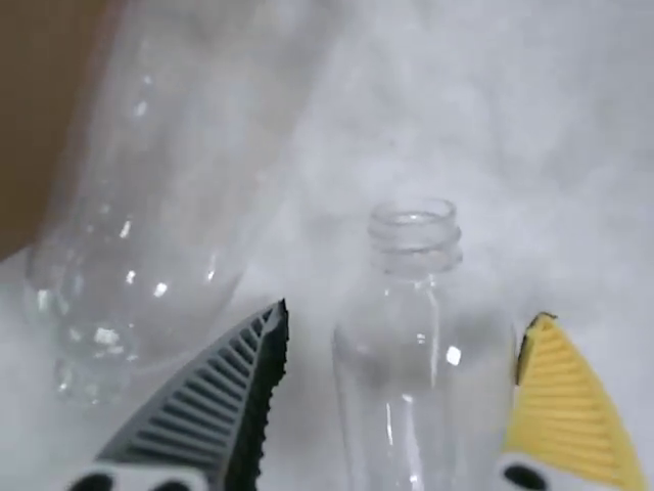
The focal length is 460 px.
Operator: What's the distance to the surface at (639,15) from the camera position?
(A) 7 centimeters (B) 10 centimeters
Robot: (B) 10 centimeters
Operator: Let me know how far beyond the surface at (301,268) the surface at (78,420) sits along the viewing direction.
(A) 2 centimeters (B) 1 centimeter
Robot: (A) 2 centimeters
Operator: What's the range from the camera to the surface at (607,202)?
(A) 7 centimeters (B) 12 centimeters
Robot: (B) 12 centimeters
Operator: Distance from camera: which is greater, the surface at (164,455) or the surface at (355,216)?
(A) the surface at (355,216) (B) the surface at (164,455)
Robot: (A) the surface at (355,216)
Operator: Estimate depth: the surface at (612,116).
(A) 6 centimeters (B) 2 centimeters (C) 11 centimeters (D) 3 centimeters
Robot: (C) 11 centimeters
